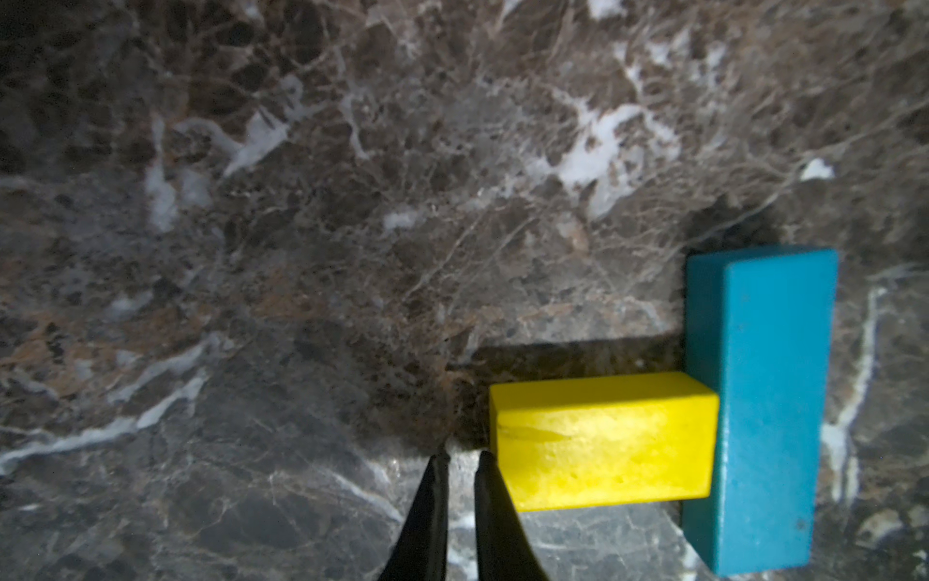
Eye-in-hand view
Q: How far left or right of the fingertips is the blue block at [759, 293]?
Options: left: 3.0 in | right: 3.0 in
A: right: 3.0 in
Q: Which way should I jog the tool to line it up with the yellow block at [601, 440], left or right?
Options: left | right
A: right
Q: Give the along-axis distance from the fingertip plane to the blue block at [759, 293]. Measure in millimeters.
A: 9 mm
